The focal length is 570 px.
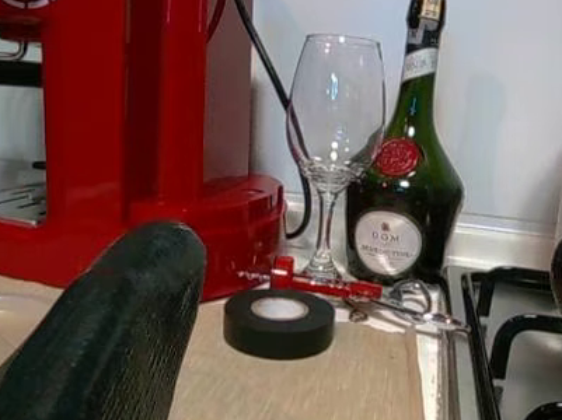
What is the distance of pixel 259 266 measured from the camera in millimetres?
453

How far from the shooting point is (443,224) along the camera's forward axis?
17.87 inches

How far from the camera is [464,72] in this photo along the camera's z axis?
1.726 ft

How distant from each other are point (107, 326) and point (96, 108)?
1.168ft

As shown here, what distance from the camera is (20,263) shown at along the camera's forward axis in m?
0.43

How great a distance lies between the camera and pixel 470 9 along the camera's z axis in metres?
0.52

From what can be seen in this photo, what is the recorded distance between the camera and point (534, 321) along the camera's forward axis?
30.4 cm

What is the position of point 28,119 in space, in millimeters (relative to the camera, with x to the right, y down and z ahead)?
(-281, -102, 667)

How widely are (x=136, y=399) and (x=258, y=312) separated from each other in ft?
0.96

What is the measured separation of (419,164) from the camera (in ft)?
1.47

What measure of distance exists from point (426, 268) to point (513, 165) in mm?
153

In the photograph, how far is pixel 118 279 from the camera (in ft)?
0.25

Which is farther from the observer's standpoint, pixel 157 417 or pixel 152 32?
pixel 152 32

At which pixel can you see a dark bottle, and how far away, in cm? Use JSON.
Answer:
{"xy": [401, 185], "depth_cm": 44.5}

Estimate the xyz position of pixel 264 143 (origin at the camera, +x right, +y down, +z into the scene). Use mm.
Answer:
(-16, -67, 578)

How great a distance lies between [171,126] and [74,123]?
6.5cm

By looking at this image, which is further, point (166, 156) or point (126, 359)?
point (166, 156)

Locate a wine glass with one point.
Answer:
(335, 114)

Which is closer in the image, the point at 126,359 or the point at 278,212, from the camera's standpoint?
the point at 126,359
